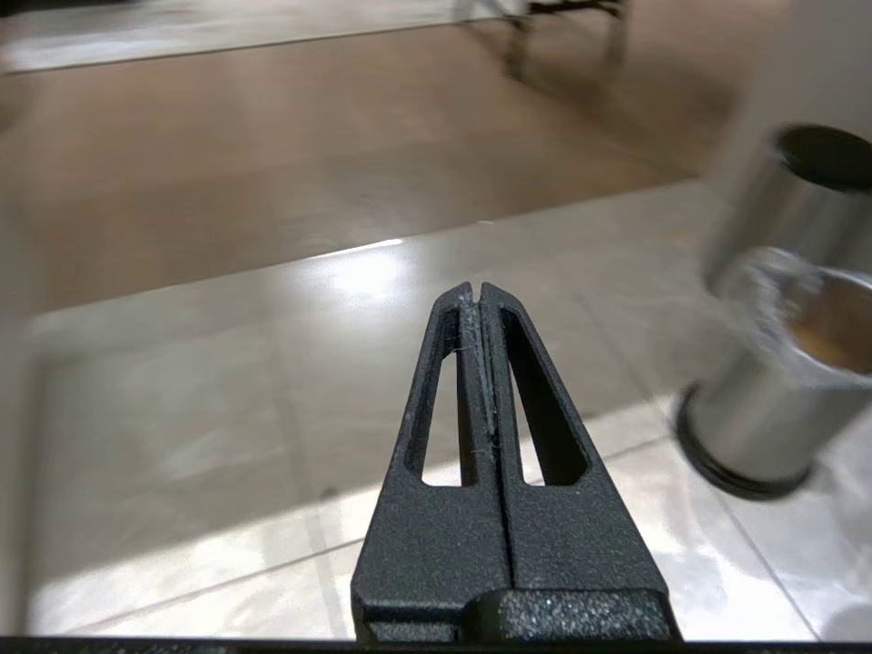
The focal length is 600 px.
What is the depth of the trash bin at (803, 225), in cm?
102.6
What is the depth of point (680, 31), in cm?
219.4
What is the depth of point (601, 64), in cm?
199.8
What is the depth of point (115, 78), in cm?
180.8
